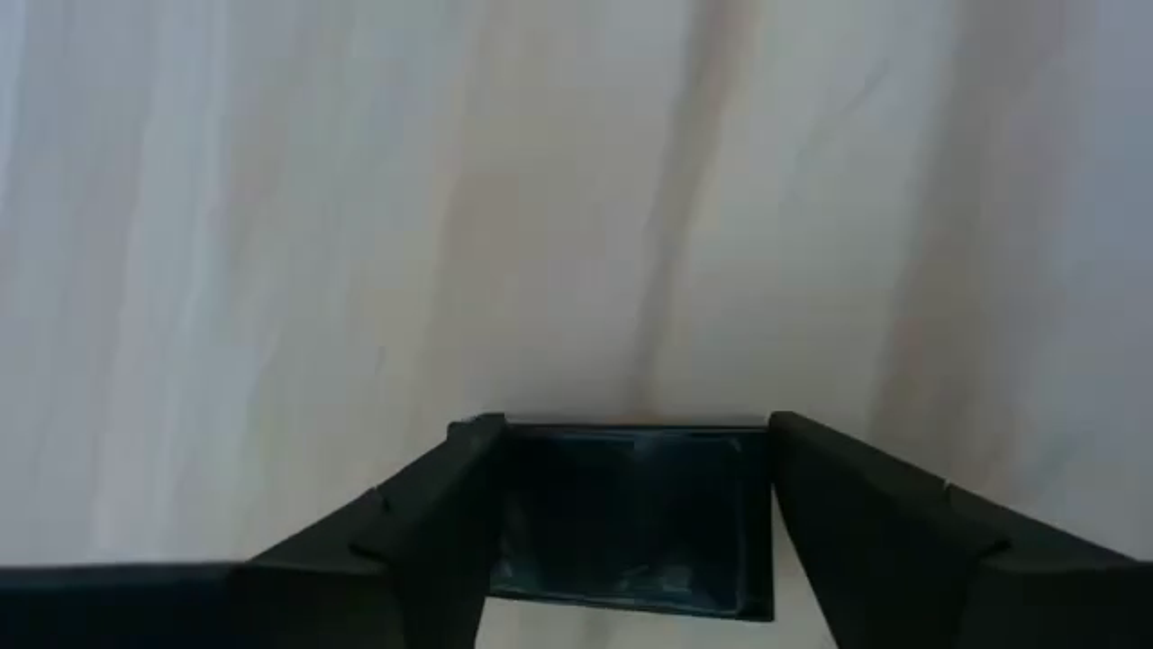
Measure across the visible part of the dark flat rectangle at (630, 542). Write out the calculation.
Physical size ≈ 3.4 cm
Edges: (630, 610), (632, 426)
Size in pixels = sqrt((632 - 630)^2 + (610 - 426)^2) = 184 px
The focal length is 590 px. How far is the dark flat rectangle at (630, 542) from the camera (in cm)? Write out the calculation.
Distance from the camera = focal length * physical size / size in pixels = 590 * 3.4 / 184 = 10.9 cm
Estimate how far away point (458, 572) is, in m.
0.08
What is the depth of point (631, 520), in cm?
10.7
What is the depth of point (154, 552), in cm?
16.2
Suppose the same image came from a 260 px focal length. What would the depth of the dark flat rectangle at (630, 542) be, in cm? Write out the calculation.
Distance from the camera = focal length * physical size / size in pixels = 260 * 3.4 / 184 = 4.8 cm
